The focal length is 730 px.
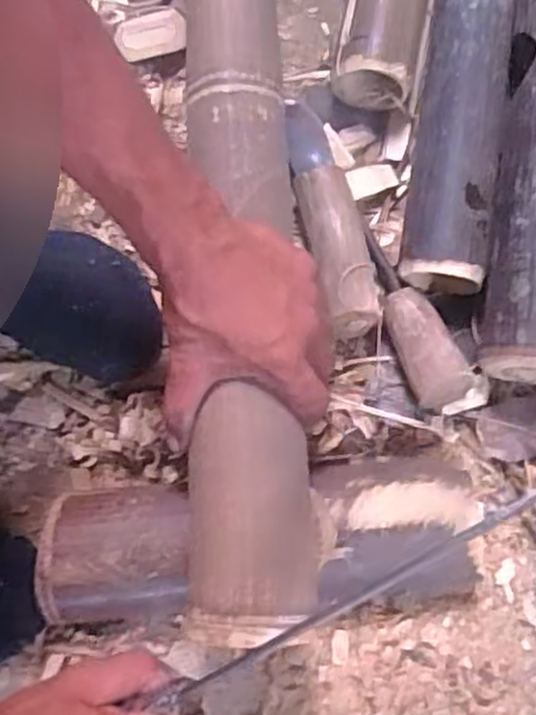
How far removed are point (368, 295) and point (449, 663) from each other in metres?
0.25

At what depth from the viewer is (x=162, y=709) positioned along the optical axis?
1.267 feet

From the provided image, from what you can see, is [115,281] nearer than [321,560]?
No

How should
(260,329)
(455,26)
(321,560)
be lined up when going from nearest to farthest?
(260,329) < (321,560) < (455,26)

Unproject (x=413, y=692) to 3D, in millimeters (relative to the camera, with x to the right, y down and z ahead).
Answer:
(95, 213, 505)

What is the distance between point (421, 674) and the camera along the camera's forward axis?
506mm

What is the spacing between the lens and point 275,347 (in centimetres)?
43.3

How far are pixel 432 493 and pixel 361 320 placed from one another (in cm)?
12.4

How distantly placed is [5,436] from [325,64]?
0.39 metres

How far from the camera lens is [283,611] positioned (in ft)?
1.37

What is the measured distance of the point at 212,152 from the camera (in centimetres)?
49.2

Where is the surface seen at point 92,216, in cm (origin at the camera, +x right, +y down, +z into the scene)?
(-14.2, -11.6, 58.8)

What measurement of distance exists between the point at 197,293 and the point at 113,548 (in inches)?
6.96

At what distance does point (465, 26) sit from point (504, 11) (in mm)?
36

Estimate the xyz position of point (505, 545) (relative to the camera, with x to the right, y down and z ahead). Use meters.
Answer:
(0.164, 0.127, 0.517)

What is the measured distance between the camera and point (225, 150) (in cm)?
49.3

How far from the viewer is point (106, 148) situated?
0.38 meters

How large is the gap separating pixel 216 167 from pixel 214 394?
0.16 m

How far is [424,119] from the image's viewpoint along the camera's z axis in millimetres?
524

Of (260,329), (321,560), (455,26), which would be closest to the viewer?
(260,329)

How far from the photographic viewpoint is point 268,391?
0.46 meters

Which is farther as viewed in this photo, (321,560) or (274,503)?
(321,560)

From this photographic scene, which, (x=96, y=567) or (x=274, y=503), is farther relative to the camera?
(x=96, y=567)
